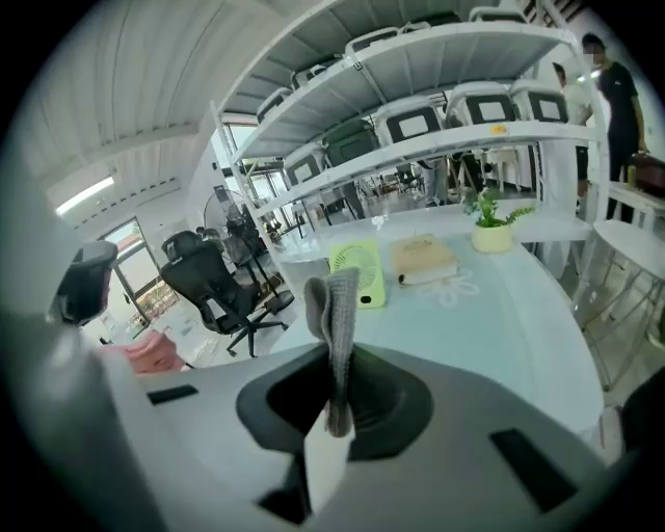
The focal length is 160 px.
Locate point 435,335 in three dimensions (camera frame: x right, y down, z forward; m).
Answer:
(0.177, 0.129, 0.243)

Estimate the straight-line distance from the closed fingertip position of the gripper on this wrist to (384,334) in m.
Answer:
0.225

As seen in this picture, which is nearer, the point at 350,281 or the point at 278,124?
the point at 350,281

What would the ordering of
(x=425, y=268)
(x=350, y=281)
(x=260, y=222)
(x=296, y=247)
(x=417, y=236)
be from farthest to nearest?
(x=296, y=247) → (x=260, y=222) → (x=417, y=236) → (x=425, y=268) → (x=350, y=281)

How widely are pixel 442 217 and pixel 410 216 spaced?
0.736 ft

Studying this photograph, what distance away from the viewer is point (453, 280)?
33.9 centimetres

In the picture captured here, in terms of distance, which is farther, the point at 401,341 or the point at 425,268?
the point at 425,268

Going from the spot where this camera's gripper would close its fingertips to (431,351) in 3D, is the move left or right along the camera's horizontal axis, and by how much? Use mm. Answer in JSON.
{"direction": "right", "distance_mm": 164}

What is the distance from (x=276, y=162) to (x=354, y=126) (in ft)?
18.115

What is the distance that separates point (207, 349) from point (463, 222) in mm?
2627

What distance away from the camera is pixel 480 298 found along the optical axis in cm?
25.9

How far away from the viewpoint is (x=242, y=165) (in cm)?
385.9

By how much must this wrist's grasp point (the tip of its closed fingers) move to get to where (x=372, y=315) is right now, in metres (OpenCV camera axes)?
(0.085, 0.065, 0.239)

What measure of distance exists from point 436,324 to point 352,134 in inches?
35.76

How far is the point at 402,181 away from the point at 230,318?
5.518 metres

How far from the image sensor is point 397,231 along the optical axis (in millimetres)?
800

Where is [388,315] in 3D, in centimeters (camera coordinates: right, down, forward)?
(11.0, 11.4, 32.9)

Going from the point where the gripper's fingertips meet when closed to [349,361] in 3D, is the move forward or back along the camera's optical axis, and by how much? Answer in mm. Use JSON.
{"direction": "back", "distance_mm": 21}

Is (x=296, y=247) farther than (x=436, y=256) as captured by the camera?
Yes

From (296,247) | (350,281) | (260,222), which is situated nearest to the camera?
(350,281)

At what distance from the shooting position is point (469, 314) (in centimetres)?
24.4

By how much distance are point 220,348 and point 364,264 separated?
6.398ft

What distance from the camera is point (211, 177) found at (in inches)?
117.17

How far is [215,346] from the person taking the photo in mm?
1429

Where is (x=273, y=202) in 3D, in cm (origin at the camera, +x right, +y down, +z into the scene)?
(-39.7, -38.1, 88.0)

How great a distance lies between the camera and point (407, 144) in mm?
456

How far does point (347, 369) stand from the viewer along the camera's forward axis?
3.35 inches
